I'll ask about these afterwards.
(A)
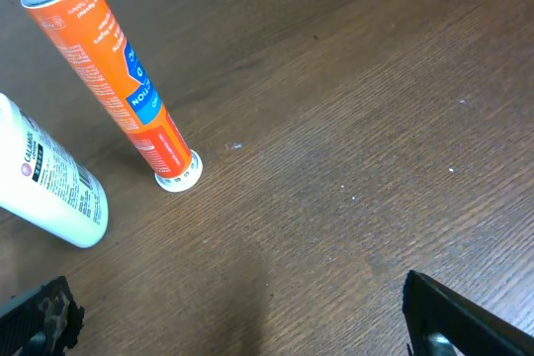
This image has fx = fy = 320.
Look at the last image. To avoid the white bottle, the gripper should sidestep right.
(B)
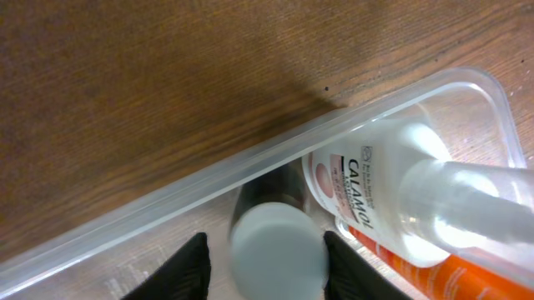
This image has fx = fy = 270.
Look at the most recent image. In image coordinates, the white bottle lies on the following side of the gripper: right.
